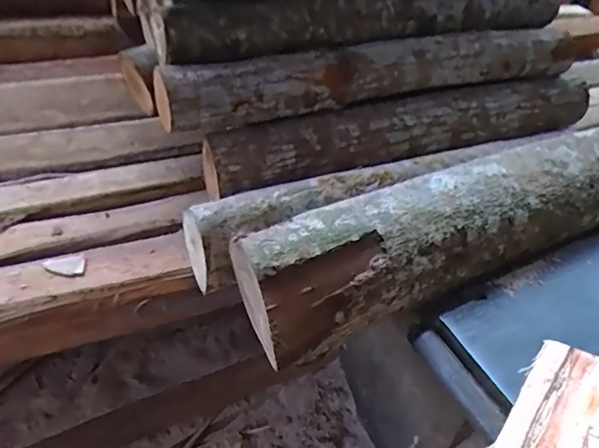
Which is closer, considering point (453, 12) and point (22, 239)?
point (22, 239)

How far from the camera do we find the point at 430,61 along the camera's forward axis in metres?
1.160

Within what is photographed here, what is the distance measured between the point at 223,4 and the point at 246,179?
1.113ft

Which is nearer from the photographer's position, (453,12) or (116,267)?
(116,267)

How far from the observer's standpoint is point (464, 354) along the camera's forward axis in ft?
2.557

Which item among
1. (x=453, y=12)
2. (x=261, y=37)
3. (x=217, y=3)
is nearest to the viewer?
(x=217, y=3)

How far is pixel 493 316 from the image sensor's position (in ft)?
2.750

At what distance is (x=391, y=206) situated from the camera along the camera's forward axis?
0.845m

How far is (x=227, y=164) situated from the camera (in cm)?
102.9

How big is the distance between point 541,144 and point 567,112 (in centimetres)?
47.3

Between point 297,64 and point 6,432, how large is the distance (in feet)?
3.368

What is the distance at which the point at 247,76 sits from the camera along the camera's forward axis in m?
1.017

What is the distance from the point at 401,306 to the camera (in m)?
0.838

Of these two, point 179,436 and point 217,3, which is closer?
point 217,3

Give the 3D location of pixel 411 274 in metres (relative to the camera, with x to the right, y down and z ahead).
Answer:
(0.192, 0.086, 0.818)

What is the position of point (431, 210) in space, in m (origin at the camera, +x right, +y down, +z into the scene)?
(0.234, -0.024, 0.849)

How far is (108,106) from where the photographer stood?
1378mm

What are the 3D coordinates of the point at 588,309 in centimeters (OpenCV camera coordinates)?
(53.6, 15.8, 85.7)

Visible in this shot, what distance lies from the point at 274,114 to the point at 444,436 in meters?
0.777

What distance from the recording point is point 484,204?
0.887 meters

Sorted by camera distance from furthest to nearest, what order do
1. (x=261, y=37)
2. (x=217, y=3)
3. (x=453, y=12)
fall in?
(x=453, y=12)
(x=261, y=37)
(x=217, y=3)

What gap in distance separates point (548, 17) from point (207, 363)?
130.7cm

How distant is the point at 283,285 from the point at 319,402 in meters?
0.811
